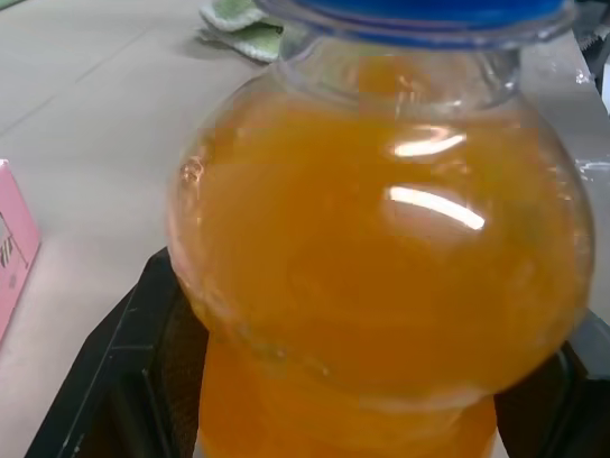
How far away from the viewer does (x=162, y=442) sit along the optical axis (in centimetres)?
6.5

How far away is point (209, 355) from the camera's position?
0.075m

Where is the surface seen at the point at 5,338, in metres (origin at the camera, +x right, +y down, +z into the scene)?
(-0.113, 0.041, 0.162)

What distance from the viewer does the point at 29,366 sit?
15.5cm

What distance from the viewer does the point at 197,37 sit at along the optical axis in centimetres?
36.5

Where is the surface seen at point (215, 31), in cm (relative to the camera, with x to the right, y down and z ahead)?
(-7.0, -15.6, 34.4)

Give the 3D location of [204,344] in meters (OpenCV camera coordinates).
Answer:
(-0.017, 0.019, 0.074)

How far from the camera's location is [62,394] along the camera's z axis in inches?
2.33

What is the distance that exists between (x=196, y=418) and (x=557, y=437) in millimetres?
56

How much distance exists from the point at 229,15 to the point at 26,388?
287 millimetres

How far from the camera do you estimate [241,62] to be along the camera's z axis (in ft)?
1.061

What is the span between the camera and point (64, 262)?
0.625 ft

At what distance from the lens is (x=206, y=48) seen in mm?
348

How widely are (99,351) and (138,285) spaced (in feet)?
0.039

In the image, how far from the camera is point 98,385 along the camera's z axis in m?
0.059
